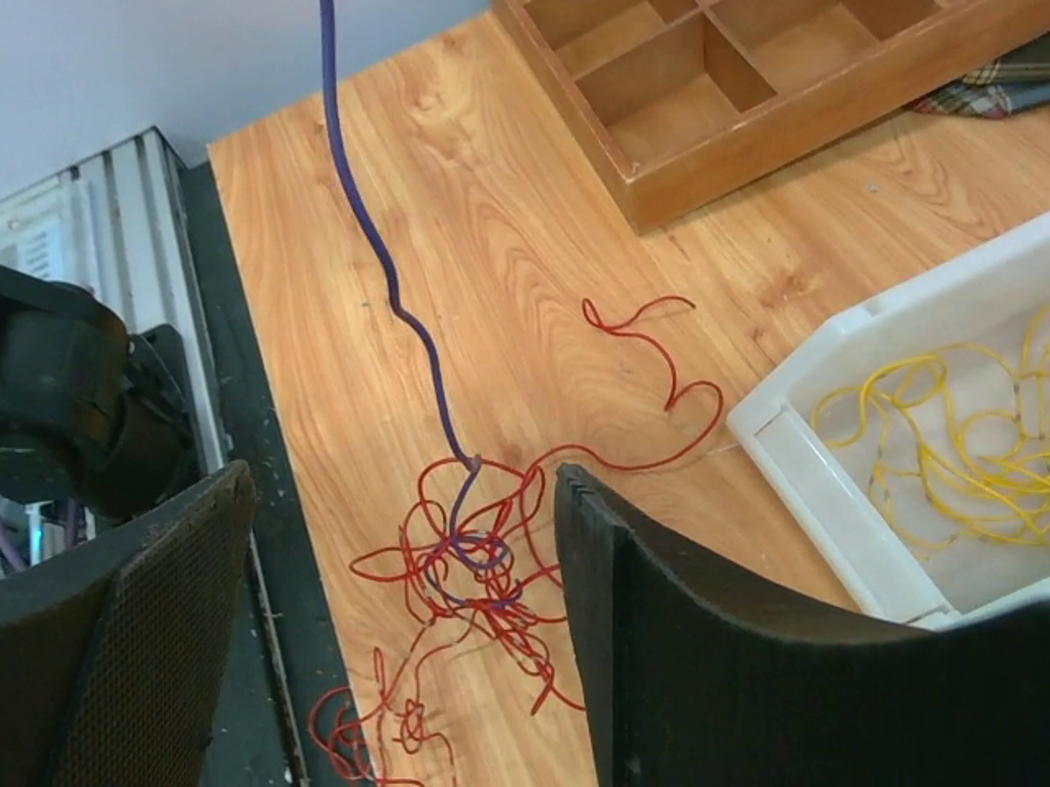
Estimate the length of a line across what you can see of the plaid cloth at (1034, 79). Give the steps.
True span: about 3.3 cm
Opposite edges: (1018, 47), (1046, 103)
Span in pixels = sqrt((1046 - 1018)^2 + (103 - 47)^2) = 63 px
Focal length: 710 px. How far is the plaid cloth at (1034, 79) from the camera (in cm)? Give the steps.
Distance = focal length * true span / span in pixels = 710 * 3.3 / 63 = 37.2 cm
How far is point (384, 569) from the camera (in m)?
0.357
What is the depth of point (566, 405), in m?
0.373
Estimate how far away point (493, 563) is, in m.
0.345
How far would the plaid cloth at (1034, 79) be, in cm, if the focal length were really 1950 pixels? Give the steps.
Distance = focal length * true span / span in pixels = 1950 * 3.3 / 63 = 102.1 cm
